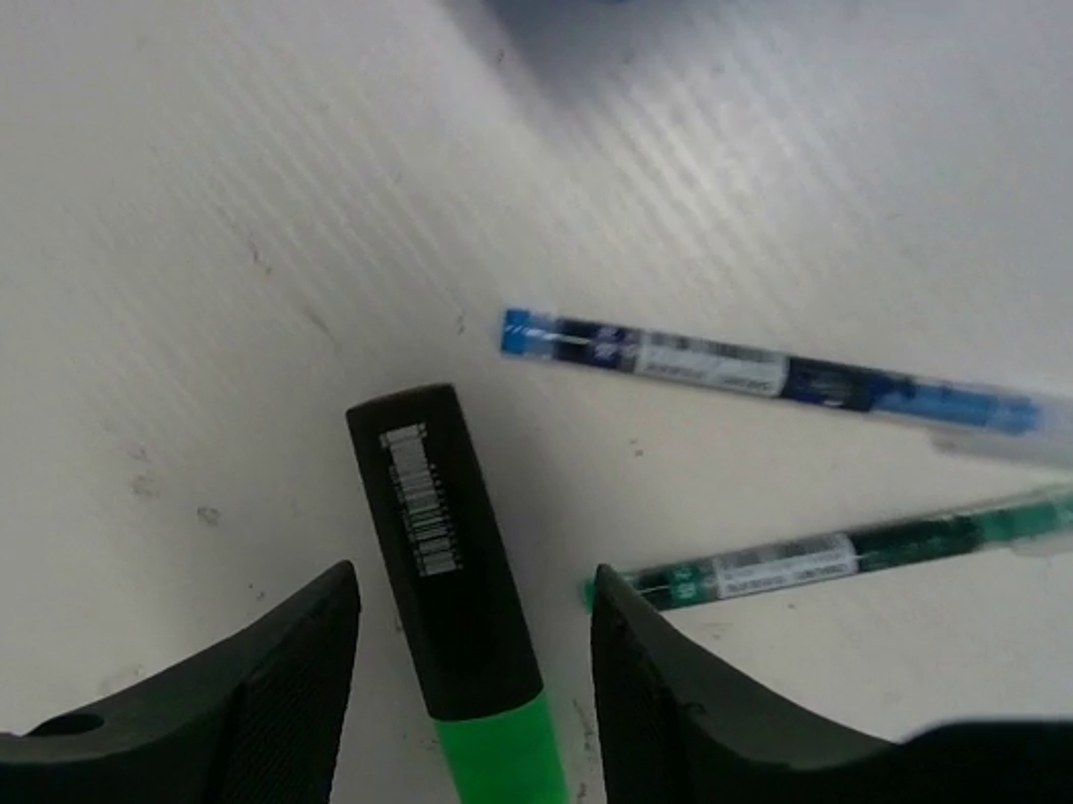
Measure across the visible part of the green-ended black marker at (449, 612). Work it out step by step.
Actual size ≈ 2.6 cm
Edge pixels: (405, 625), (516, 593)
Apparent size = sqrt((516 - 405)^2 + (625 - 593)^2) = 116 px
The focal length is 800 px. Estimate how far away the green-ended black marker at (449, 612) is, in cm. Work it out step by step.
Depth = focal length * actual size / apparent size = 800 * 2.6 / 116 = 17.9 cm
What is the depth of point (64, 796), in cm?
5.1
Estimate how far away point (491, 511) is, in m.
0.174
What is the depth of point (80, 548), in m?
0.186
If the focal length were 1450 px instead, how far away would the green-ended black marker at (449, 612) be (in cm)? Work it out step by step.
Depth = focal length * actual size / apparent size = 1450 * 2.6 / 116 = 32.5 cm
